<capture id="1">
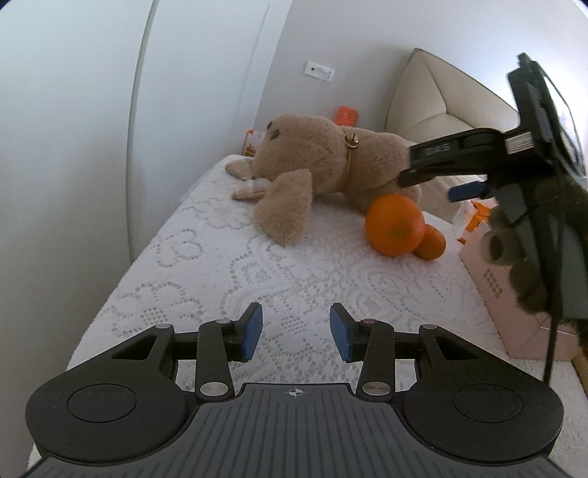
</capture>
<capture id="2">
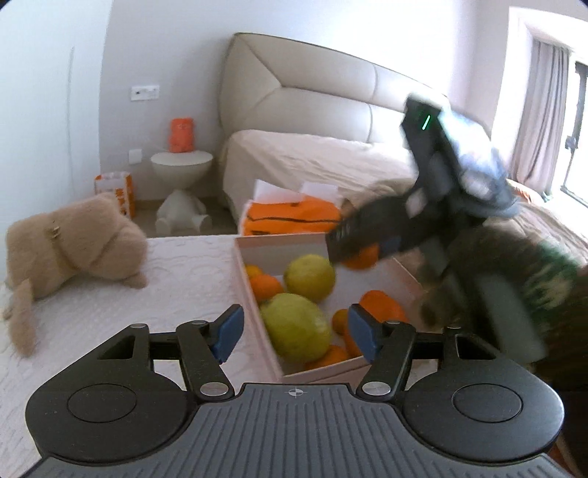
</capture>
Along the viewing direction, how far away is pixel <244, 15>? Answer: about 114.0 centimetres
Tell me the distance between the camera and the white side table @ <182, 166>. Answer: about 122.8 centimetres
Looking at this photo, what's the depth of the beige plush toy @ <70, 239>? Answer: about 23.8 centimetres
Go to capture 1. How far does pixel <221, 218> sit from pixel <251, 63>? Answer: about 107.5 centimetres
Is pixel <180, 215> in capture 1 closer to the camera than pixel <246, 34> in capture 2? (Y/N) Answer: Y
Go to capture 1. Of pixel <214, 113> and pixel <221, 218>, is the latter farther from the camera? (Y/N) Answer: N
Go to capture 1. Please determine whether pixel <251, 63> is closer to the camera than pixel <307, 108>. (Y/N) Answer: Y
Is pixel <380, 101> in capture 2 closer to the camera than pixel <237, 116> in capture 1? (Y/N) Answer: N
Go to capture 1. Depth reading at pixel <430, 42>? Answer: about 115.7 centimetres
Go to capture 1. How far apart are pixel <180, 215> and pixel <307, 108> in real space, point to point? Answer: about 149.0 centimetres
